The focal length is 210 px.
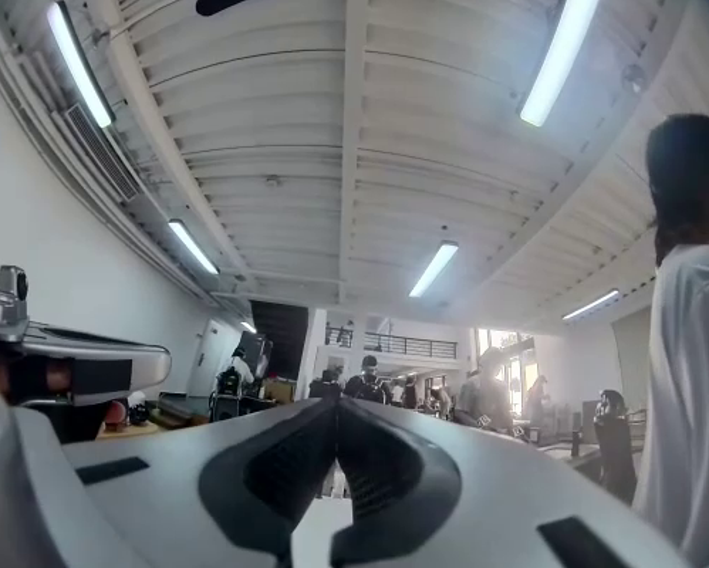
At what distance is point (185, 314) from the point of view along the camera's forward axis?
144.35 inches

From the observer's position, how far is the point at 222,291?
380.2 cm

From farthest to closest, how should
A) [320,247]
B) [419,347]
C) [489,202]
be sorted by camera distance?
[419,347]
[320,247]
[489,202]

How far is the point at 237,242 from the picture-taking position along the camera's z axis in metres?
2.738

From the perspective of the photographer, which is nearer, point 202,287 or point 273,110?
point 273,110

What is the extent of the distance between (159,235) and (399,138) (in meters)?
3.563

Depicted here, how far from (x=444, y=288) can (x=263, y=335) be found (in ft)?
10.873

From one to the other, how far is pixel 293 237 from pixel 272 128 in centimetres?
135.1

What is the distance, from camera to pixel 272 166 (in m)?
1.710

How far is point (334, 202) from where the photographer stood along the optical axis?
6.711 feet

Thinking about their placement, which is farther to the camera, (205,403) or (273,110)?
(205,403)

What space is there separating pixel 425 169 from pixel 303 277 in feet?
6.987

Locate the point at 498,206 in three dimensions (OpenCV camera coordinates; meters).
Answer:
(1.379, -0.749, 1.814)

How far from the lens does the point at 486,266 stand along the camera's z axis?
257.2cm

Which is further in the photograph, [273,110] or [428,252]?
[428,252]

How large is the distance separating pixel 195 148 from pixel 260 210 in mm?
927

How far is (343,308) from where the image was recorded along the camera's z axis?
3859 mm

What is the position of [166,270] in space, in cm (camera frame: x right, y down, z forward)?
(-309.6, -26.0, 283.0)

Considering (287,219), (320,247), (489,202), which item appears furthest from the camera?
(320,247)

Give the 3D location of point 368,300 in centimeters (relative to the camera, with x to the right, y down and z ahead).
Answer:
(26.4, 30.4, 395.5)

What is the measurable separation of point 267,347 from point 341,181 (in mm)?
3375

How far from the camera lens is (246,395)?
2687 millimetres

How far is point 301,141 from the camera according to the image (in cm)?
150.1
